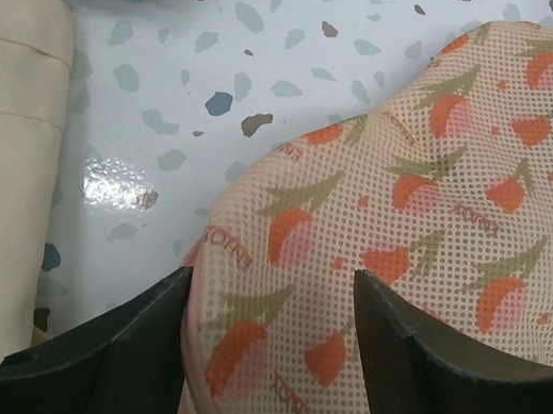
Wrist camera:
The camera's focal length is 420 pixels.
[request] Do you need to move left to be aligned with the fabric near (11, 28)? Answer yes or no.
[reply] Yes.
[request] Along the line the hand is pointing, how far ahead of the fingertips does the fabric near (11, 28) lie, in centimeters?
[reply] ~9.1 cm.
